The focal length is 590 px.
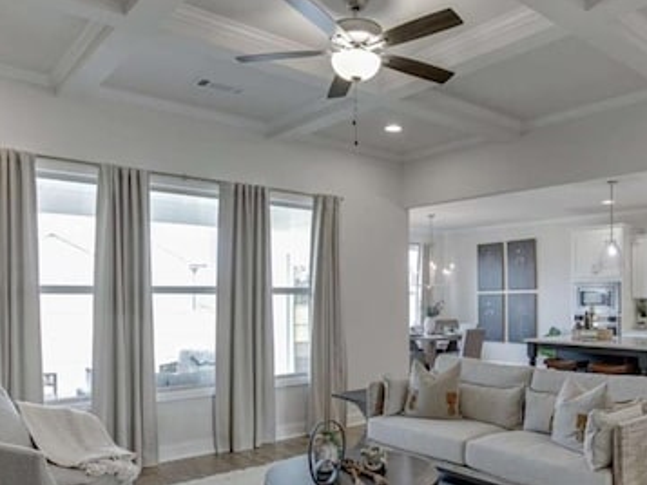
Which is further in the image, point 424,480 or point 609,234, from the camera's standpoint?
point 609,234

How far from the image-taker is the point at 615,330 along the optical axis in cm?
855

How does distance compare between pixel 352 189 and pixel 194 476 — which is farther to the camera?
pixel 352 189

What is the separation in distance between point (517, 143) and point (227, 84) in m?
2.87

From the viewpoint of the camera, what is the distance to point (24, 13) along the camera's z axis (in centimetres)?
396

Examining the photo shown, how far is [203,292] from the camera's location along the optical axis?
5784 mm

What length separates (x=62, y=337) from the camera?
5034mm

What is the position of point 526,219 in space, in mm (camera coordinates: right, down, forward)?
(3613, -396, 10120)

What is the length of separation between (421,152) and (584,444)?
423 centimetres

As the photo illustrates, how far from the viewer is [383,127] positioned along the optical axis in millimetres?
5912

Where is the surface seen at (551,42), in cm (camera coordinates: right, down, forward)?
(153, -132, 388)

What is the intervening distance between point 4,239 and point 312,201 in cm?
288

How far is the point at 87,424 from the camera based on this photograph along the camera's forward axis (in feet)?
13.0

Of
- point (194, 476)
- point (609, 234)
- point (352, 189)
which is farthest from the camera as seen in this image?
point (609, 234)

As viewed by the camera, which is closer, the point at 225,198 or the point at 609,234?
the point at 225,198

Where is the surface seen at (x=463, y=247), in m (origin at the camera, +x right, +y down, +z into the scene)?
(2.82, 0.10, 11.53)

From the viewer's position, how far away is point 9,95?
4910 mm

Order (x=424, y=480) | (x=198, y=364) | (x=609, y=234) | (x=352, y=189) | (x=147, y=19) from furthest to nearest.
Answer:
1. (x=609, y=234)
2. (x=352, y=189)
3. (x=198, y=364)
4. (x=147, y=19)
5. (x=424, y=480)

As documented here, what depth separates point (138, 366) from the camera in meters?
5.14

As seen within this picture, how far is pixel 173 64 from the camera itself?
4.60m

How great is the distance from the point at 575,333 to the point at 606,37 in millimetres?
4554

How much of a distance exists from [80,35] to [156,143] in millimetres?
1434

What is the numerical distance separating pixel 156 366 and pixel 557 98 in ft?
14.0
